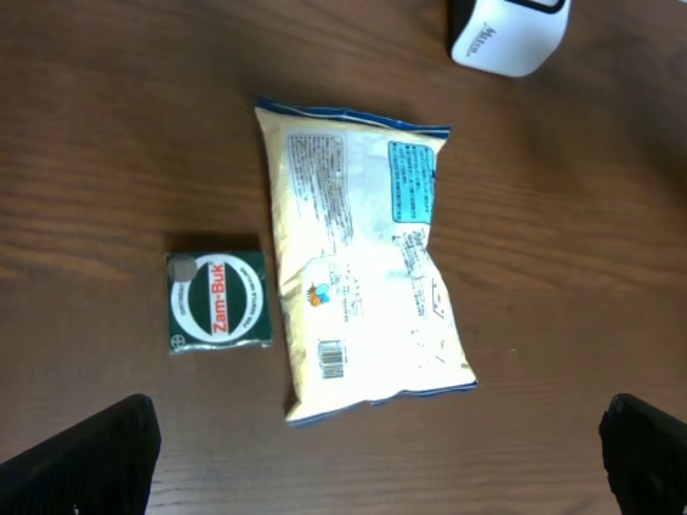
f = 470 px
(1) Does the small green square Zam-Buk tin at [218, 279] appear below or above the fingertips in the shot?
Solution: Above.
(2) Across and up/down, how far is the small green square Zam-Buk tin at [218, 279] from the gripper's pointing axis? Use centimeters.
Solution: Left: 10.0 cm / down: 7.0 cm.
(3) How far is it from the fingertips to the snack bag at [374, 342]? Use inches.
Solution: 8.3 in.
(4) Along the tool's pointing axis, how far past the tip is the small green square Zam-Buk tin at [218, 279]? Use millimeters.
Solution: 188 mm.
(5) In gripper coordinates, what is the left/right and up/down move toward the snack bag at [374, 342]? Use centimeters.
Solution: Left: 0.1 cm / down: 11.2 cm.
